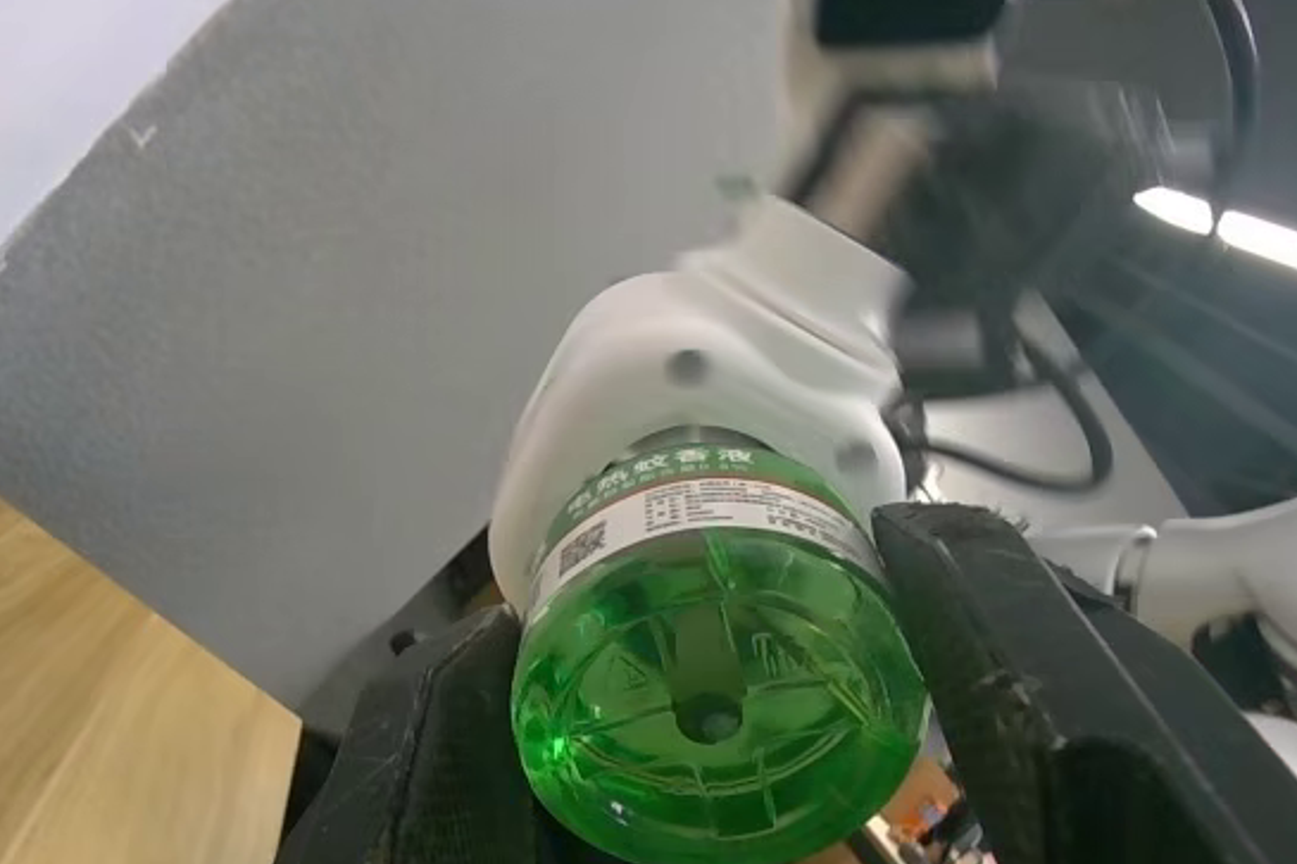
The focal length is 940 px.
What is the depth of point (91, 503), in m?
0.700
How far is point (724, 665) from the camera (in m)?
0.097
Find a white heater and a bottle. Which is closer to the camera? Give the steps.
White heater: at (719, 393), depth ~ 12.4 cm
Bottle: at (712, 658), depth ~ 9.7 cm
Compare the depths: 9.7 < 12.4
Answer: bottle
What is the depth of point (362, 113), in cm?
64.3
